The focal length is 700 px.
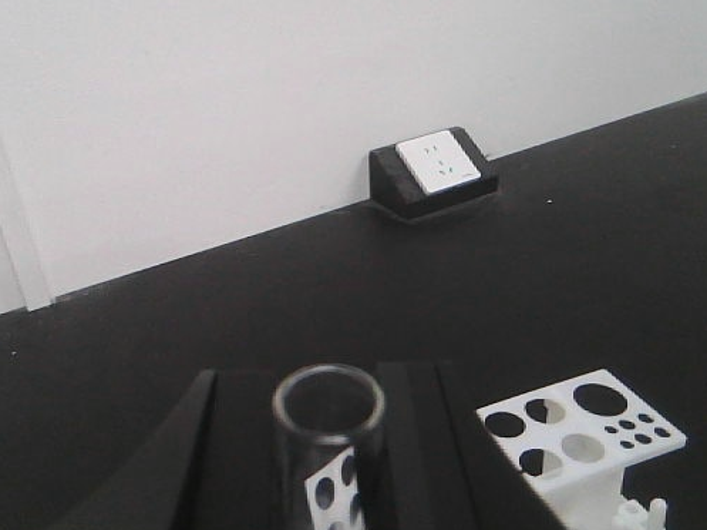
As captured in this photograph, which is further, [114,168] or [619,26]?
[619,26]

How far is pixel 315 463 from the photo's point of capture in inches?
3.76

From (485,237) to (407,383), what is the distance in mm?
728

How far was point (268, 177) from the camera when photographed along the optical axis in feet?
2.78

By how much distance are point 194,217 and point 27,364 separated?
250 mm

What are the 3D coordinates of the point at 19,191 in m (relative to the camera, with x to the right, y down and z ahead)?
(-0.343, -0.075, 0.703)

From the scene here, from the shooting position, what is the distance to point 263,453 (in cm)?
10.0

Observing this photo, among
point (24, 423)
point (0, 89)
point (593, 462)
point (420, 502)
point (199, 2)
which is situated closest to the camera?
point (420, 502)

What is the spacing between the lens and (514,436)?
418 mm

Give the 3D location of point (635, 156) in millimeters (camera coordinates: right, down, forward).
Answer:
(396, -154, 1003)

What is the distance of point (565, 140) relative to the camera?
107.0 centimetres

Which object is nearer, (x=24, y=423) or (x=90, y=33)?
(x=24, y=423)

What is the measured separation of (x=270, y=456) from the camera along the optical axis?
100mm

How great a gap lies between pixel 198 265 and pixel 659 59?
80.3cm

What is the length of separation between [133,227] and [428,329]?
357mm

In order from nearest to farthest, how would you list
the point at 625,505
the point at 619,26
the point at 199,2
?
the point at 625,505 → the point at 199,2 → the point at 619,26

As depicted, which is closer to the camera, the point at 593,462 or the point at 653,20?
the point at 593,462

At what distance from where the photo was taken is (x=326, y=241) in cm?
84.1

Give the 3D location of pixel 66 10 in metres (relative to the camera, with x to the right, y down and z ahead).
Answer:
(-0.276, -0.245, 0.657)

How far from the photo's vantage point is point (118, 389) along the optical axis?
62.3cm

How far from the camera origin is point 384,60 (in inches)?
34.03

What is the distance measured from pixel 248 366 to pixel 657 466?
13.43 inches

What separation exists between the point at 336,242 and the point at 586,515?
48.3cm
